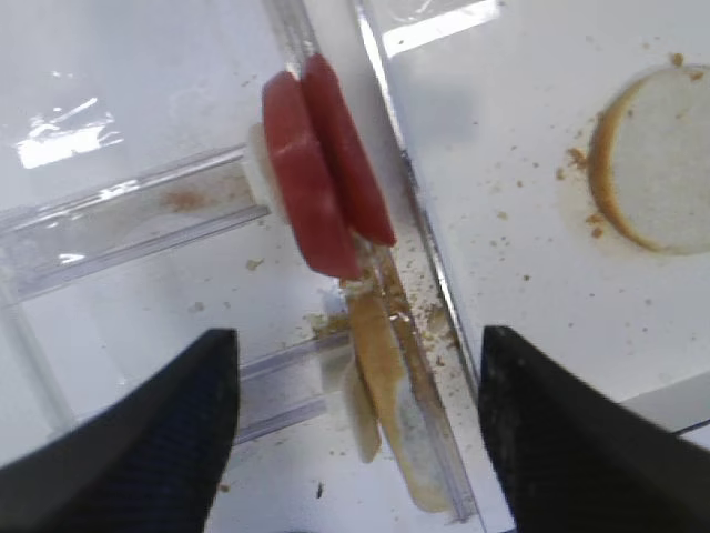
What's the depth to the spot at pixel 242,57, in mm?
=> approx. 243 millimeters
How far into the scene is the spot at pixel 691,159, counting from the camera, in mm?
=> approx. 262 millimeters
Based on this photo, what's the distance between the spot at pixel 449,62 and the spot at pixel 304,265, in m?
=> approx. 0.12 meters
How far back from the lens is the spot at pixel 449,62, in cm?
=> approx. 25 centimeters
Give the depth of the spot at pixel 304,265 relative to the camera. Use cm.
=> approx. 26 centimeters
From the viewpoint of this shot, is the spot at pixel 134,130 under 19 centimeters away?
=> no
